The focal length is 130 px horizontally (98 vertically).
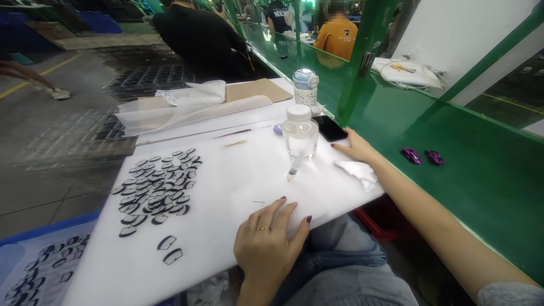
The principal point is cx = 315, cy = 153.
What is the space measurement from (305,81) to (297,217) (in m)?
0.441

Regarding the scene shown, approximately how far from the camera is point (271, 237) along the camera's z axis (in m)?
0.176

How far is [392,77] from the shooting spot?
0.809 metres

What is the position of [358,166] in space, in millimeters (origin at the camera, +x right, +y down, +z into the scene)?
(104, 43, 329)

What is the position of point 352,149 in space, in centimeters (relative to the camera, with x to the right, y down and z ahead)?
(9.3, -1.0, 34.6)

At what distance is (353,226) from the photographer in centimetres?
39.3

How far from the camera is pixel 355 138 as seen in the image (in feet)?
1.166

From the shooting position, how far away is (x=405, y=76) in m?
0.824

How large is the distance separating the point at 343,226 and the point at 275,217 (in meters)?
0.269

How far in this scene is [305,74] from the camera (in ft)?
1.276

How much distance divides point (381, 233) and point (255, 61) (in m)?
1.937

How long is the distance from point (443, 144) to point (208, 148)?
1.246 m

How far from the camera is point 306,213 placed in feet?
0.794

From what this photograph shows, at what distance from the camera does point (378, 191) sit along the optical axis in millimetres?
314

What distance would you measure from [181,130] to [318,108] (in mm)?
444

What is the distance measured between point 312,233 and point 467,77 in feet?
3.327

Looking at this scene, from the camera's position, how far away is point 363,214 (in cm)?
80.7

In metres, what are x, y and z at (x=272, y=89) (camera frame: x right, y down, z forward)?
(-0.205, -0.397, 0.634)
